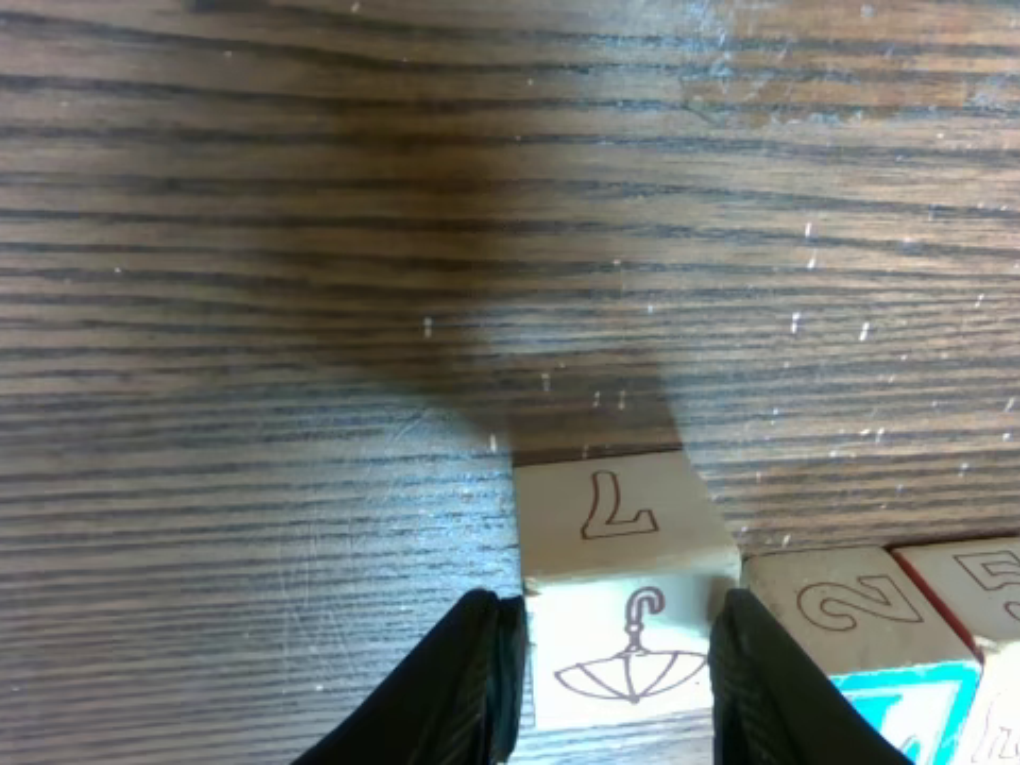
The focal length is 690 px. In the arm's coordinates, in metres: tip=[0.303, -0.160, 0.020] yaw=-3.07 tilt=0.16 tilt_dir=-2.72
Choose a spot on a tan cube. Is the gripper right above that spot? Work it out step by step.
Tan cube: at (627, 545)
Spot straight below the gripper: (584, 628)
Error right in the image ≈ 0.007 m
Error up in the image ≈ 0.011 m
Image right, in the arm's axes = (cos(yaw), sin(yaw)) = (cos(-3.07), sin(-3.07)) = (-0.997, -0.072)
Image up, in the arm's axes = (-sin(yaw), cos(yaw)) = (0.072, -0.997)
Move = error right · image right + error up · image up = 0.007 · (-0.997, -0.072) + 0.011 · (0.072, -0.997) = (-0.006, -0.011) m
New position = tip + move = (0.303, -0.160) + (-0.006, -0.011) = (0.297, -0.171) m
Length of the move = √((-0.006)² + (-0.011)²) = 0.013 m
Lined up (within 0.02 m)? 0.013 < 0.02, so yes
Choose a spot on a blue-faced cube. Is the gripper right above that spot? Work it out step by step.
Blue-faced cube: at (840, 596)
Spot straight below the gripper: (584, 628)
Error right in the image ≈ 0.049 m
Error up in the image ≈ -0.015 m (as if seen from straight overhead; perspective puts the point's pixel above the landing spot)
Image right, in the arm's axes = (cos(yaw), sin(yaw)) = (cos(-3.07), sin(-3.07)) = (-0.997, -0.072)
Image up, in the arm's axes = (-sin(yaw), cos(yaw)) = (0.072, -0.997)
Move = error right · image right + error up · image up = 0.049 · (-0.997, -0.072) + (-0.015) · (0.072, -0.997) = (-0.050, 0.011) m
New position = tip + move = (0.303, -0.160) + (-0.050, 0.011) = (0.253, -0.149) m
Length of the move = √((-0.050)² + 0.011²) = 0.051 m
Lined up (within 0.02 m)? 0.051 ≥ 0.02, so no
